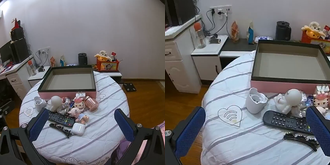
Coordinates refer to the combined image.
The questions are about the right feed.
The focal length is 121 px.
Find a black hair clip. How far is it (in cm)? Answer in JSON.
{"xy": [300, 139], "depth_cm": 23.8}
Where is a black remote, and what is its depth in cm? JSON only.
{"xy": [287, 120], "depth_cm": 27.6}
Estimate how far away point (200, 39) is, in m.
1.072
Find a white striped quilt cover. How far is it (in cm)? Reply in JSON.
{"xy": [257, 155], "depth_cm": 22.0}
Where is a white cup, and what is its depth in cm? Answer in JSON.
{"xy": [255, 103], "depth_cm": 28.5}
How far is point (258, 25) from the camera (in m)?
1.229
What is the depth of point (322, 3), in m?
0.984
